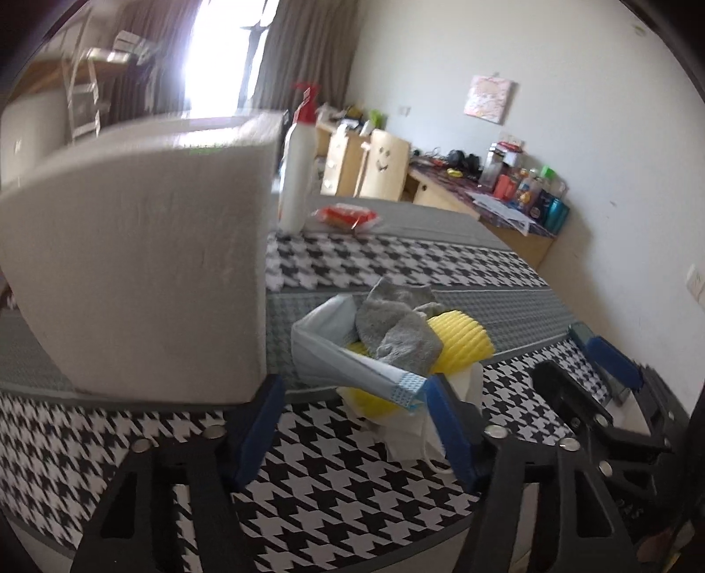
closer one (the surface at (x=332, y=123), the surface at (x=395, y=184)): the surface at (x=395, y=184)
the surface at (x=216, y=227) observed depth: 0.3ft
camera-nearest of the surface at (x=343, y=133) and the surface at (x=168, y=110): the surface at (x=343, y=133)
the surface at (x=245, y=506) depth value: 0.4ft
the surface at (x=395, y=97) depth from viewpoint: 6.0ft
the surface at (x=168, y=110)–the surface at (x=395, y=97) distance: 8.7ft
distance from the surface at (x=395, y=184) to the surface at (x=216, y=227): 3.6ft
